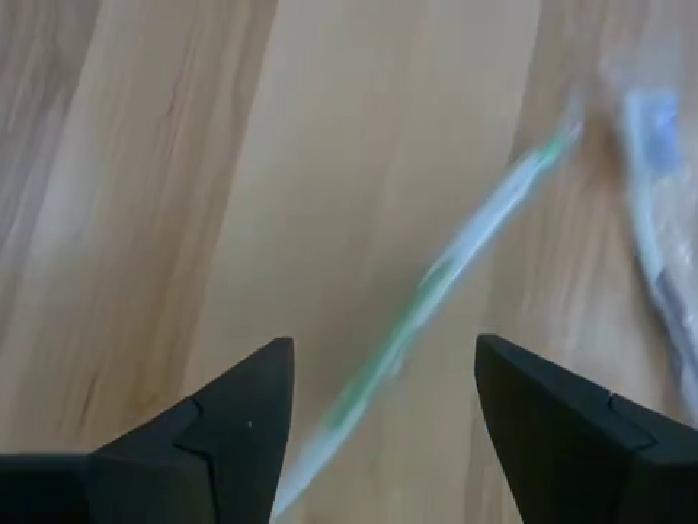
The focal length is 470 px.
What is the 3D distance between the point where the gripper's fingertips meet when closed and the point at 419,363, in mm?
45

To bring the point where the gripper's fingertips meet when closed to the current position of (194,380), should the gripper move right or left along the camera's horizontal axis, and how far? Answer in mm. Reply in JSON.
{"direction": "left", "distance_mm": 53}

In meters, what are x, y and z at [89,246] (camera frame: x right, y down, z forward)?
(-0.067, -0.004, 0.121)

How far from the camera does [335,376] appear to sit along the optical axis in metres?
0.142

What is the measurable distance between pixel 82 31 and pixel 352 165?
0.261 feet

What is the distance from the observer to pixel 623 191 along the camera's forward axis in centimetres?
17.6

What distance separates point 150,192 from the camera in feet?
0.413

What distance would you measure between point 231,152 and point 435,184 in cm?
6.4

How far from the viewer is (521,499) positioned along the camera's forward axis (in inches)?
3.38

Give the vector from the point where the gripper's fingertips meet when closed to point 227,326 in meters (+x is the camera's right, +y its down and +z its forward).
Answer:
(-0.044, -0.002, 0.023)

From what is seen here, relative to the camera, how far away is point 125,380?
0.407 feet

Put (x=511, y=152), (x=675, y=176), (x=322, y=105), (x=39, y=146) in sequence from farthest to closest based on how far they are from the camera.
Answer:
(x=675, y=176), (x=511, y=152), (x=322, y=105), (x=39, y=146)

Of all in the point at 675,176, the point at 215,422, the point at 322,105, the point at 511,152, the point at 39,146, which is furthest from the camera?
the point at 675,176

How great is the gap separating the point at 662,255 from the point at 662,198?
2.1cm

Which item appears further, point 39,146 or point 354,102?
point 354,102

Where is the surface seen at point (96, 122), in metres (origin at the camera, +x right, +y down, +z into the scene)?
(-0.066, -0.036, 0.122)

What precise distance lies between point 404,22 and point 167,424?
13.6cm

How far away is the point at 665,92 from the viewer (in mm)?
183

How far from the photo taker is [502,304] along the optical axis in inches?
6.31

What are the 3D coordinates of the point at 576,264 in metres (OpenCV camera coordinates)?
(0.082, 0.001, 0.170)

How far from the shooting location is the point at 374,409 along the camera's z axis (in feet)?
0.479

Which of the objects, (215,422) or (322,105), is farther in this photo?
(322,105)

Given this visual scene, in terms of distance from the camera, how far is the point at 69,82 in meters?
0.120

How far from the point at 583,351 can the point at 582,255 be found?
3.5cm

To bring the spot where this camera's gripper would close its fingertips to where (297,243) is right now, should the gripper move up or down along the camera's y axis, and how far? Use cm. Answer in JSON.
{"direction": "up", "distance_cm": 2.5}

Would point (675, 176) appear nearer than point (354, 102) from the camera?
No
